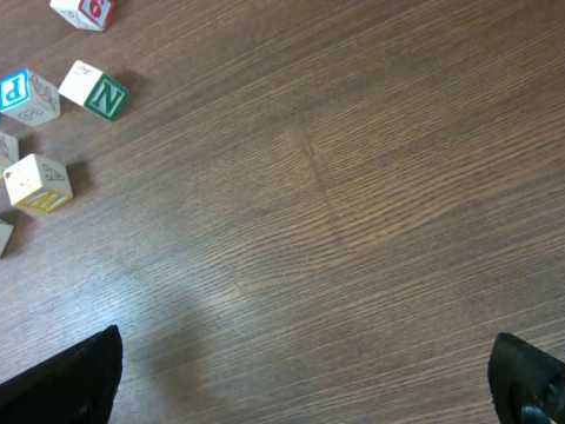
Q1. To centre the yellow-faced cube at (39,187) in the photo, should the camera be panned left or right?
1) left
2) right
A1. 1)

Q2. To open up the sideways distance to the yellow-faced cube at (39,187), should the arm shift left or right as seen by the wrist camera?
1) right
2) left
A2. 1)

